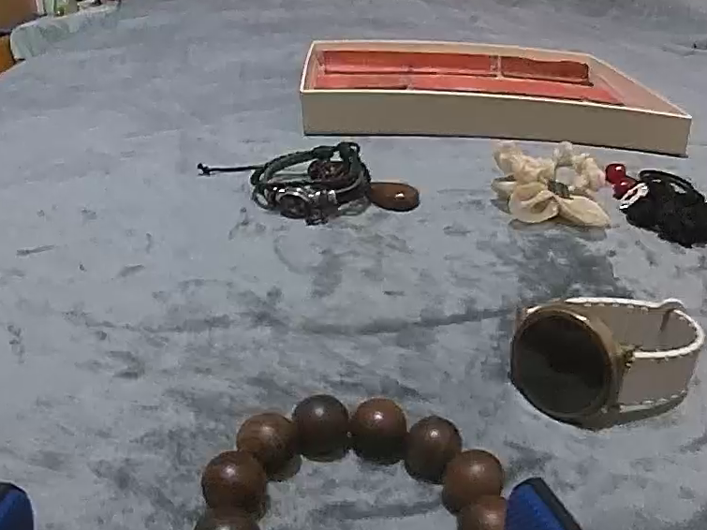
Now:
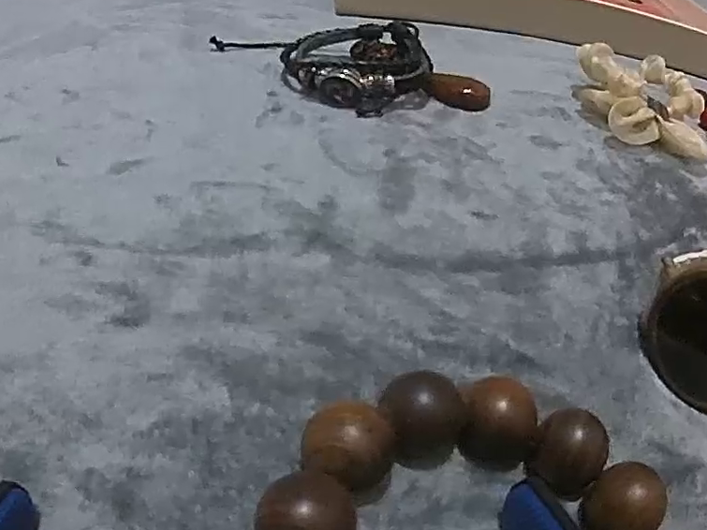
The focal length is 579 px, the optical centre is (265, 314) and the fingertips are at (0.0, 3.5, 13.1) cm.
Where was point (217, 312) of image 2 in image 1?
[190, 368]
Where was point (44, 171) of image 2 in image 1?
[70, 275]
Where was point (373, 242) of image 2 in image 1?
[303, 318]
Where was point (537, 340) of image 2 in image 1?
[420, 377]
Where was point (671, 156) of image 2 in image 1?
[571, 227]
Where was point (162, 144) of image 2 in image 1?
[158, 254]
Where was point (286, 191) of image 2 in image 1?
[245, 285]
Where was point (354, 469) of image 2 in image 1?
[265, 451]
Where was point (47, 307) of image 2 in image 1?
[75, 367]
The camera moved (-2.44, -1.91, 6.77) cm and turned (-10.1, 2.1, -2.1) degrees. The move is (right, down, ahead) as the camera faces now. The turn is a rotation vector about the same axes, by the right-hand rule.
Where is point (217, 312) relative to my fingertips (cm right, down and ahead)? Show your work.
In image 1: (190, 368)
Lens distortion: small
Without the rotation = (190, 368) rotated by (10.1, -2.1, 2.1) degrees = (168, 262)
Shift in y = 262 − 312 = -50 px
Pixels from centre = 262 − 314 = -52 px
Depth = (focal length × move down − pixels from centre × move ahead) / shift = (579 × (-1.91) − (-52) × 6.77) / (-50) = (-1105.89 − (-352.04)) / (-50) = -753.85 / (-50) = 15.1 cm
Right of the camera = (x − centre x) × depth / focal length = (217 − 265) × 15.1 / 579 = -1.3 cm
Down from the camera = (y − centre y) × depth / focal length = (312 − 314) × 15.1 / 579 = -0.1 cm
Offset = (right, down, depth) − fingertips = (-1.3, -0.1, 15.1) − (0.0, 3.5, 13.1) = (-1.3, -3.6, 2.0) cm
Between the fingers? no
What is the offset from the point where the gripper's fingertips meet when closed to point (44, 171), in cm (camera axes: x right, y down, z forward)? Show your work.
In image 1: (70, 275)
Lens distortion: too large to triangulate
Estimated depth ≈ 20.2 cm
Right of the camera ≈ -8.3 cm
Down from the camera ≈ -5.4 cm
Offset = (right, down, depth) − fingertips = (-8.3, -5.4, 20.2) − (0.0, 3.5, 13.1) = (-8.3, -8.9, 7.1) cm
Between the fingers? no
